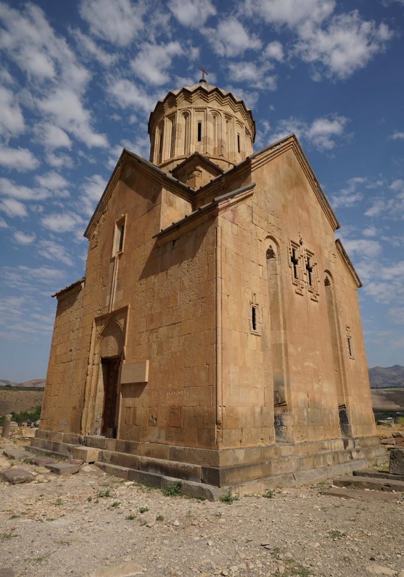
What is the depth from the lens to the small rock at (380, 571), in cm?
282.4
